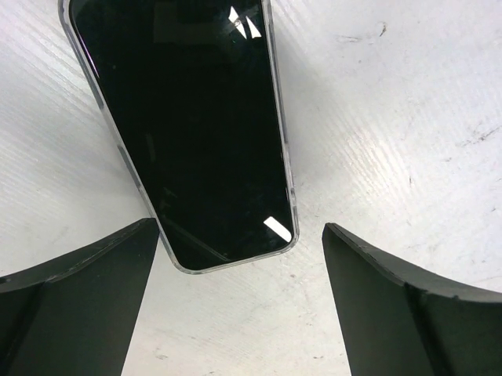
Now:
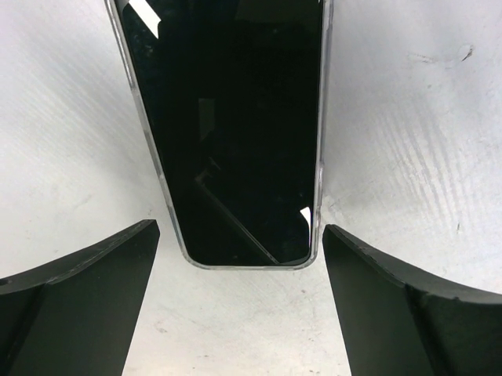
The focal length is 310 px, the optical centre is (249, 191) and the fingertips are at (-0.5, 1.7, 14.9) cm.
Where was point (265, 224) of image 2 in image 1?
[246, 215]
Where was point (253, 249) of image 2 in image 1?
[240, 242]
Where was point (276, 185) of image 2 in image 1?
[251, 174]
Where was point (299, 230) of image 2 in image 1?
[278, 213]
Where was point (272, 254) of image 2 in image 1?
[258, 243]
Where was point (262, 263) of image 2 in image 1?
[249, 255]
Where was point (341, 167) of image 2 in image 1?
[303, 147]
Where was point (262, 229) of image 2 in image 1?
[245, 220]
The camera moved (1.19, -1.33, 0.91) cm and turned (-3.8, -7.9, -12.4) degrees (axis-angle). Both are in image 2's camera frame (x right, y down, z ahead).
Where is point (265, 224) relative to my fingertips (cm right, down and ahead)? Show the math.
In image 1: (246, 215)
Lens distortion: small
Corrected for the turn = (246, 215) rotated by (3.8, 7.9, 12.4) degrees = (286, 198)
Disparity in y = 198 − 224 = -26 px
Pixels from centre = 198 − 191 = 7 px
Depth = (focal length × move down − pixels from centre × move ahead) / disparity = (310 × (-1.33) − 7 × 0.91) / (-26) = (-412.3 − 6.37) / (-26) = -418.67 / (-26) = 16.1 cm
Right of the camera = (x − centre x) × depth / focal length = (265 − 249) × 16.1 / 310 = 0.8 cm
Down from the camera = (y − centre y) × depth / focal length = (224 − 191) × 16.1 / 310 = 1.7 cm
From the fingertips = (right, down, depth) − fingertips = (0.8, 1.7, 16.1) − (-0.5, 1.7, 14.9) = (1.3, 0.0, 1.2) cm
If I closed now, would that point be between the fingertips? maybe
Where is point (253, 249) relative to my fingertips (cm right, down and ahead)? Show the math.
In image 1: (240, 242)
Lens distortion: small
Corrected for the turn = (240, 242) rotated by (3.8, 7.9, 12.4) degrees = (274, 223)
Disparity in y = 223 − 249 = -26 px
Pixels from centre = 223 − 191 = 32 px
Depth = (focal length × move down − pixels from centre × move ahead) / disparity = (310 × (-1.33) − 32 × 0.91) / (-26) = (-412.3 − 29.12) / (-26) = -441.42 / (-26) = 17.0 cm
Right of the camera = (x − centre x) × depth / focal length = (253 − 249) × 17.0 / 310 = 0.2 cm
Down from the camera = (y − centre y) × depth / focal length = (249 − 191) × 17.0 / 310 = 3.2 cm
From the fingertips = (right, down, depth) − fingertips = (0.2, 3.2, 17.0) − (-0.5, 1.7, 14.9) = (0.7, 1.5, 2.1) cm
If I closed now, would that point be between the fingertips? no
